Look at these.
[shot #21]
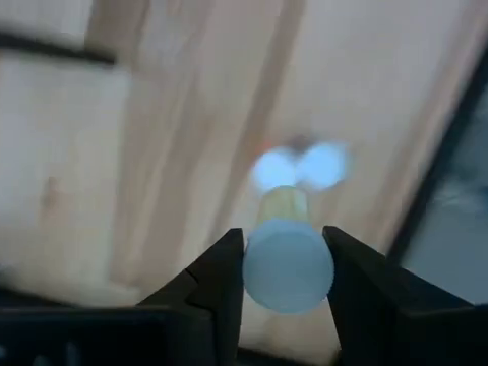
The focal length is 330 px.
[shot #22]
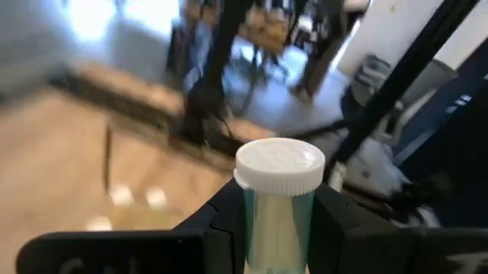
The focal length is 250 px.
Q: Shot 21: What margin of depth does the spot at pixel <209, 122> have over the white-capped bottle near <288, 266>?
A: 157 mm
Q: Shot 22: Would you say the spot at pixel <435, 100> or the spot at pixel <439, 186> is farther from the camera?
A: the spot at pixel <435, 100>
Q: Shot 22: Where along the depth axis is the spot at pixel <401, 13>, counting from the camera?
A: 3607 mm
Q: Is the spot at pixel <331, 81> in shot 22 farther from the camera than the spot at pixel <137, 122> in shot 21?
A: yes
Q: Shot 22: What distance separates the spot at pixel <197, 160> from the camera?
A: 601 mm
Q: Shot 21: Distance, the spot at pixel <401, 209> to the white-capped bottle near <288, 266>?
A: 209 mm
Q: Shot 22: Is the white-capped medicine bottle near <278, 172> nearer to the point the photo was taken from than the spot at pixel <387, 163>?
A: yes
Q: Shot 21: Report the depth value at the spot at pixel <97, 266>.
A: 277 mm
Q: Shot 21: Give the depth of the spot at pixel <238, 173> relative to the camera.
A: 256 mm
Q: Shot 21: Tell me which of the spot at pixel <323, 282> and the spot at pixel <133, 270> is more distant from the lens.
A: the spot at pixel <133, 270>
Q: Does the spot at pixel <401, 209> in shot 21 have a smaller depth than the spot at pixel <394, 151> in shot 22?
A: yes
